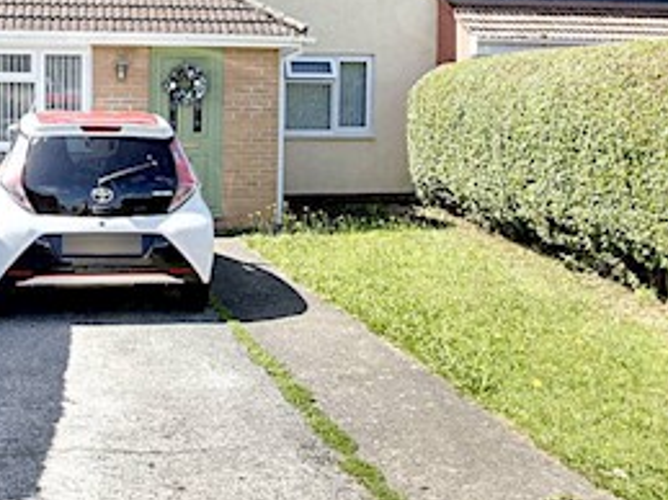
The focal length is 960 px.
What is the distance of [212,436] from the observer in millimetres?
5005

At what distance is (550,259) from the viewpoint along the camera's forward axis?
10.9 m

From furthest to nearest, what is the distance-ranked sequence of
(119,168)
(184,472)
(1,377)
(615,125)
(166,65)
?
(166,65), (615,125), (119,168), (1,377), (184,472)

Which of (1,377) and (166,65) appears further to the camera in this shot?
(166,65)

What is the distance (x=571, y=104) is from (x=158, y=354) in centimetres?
522

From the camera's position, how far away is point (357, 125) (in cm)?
1556

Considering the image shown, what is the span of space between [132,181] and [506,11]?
9.52 m

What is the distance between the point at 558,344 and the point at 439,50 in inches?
362

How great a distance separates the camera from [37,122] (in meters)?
7.46

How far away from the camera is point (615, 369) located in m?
6.55

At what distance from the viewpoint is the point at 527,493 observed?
450cm

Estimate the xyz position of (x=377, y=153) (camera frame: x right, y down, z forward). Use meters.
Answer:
(0.68, -1.57, 15.60)

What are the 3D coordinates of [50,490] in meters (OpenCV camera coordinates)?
(-1.23, 1.04, 4.16)

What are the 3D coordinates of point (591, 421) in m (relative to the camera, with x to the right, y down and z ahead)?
(1.34, 0.89, 5.48)

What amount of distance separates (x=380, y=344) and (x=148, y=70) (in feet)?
20.9

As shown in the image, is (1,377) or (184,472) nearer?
(184,472)

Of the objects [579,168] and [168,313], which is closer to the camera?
[168,313]

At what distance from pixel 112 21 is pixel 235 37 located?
158cm

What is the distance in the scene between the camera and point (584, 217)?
380 inches

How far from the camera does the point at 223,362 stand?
252 inches

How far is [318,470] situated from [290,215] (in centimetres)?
910

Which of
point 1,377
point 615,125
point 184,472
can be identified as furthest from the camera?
point 615,125

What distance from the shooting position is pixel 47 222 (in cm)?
706
